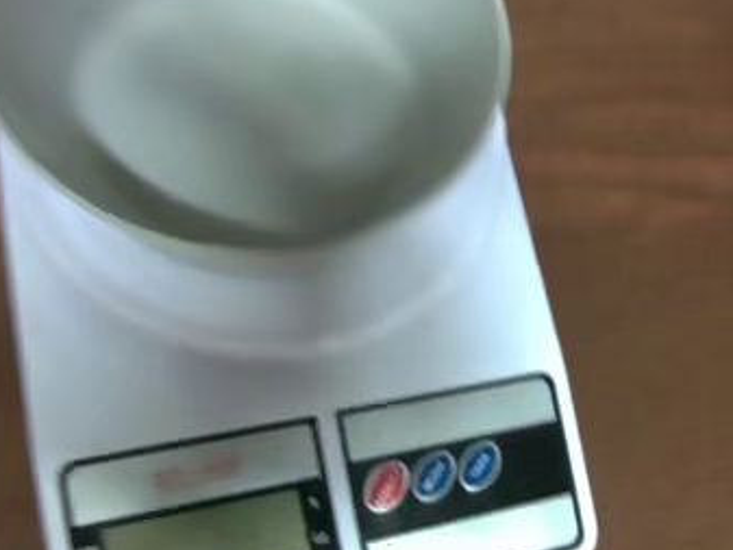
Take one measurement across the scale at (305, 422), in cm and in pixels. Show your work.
Real size ≈ 15.1 cm
Opposite edges: (28, 418), (553, 328)
Apparent size = √((553 − 28)² + (418 − 328)²) = 533 px
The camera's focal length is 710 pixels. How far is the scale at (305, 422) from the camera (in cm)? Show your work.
Distance = focal length × real size ÷ apparent size = 710 × 15.1 ÷ 533 = 20.1 cm
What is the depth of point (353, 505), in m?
0.203
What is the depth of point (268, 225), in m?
0.191
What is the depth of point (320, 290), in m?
0.195
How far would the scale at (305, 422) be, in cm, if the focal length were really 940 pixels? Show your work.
Distance = focal length × real size ÷ apparent size = 940 × 15.1 ÷ 533 = 26.6 cm
